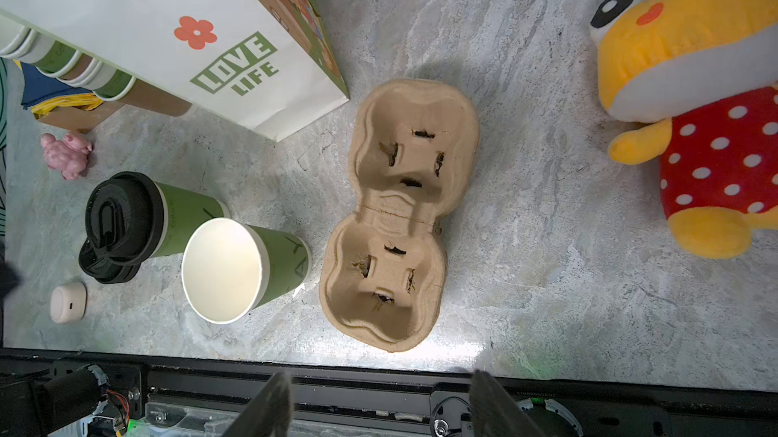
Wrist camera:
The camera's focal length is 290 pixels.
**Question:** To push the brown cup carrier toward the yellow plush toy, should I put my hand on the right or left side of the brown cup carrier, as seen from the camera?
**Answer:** Left.

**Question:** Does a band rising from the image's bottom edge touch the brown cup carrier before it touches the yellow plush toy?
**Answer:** Yes.

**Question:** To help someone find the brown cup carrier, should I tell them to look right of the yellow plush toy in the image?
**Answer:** No.

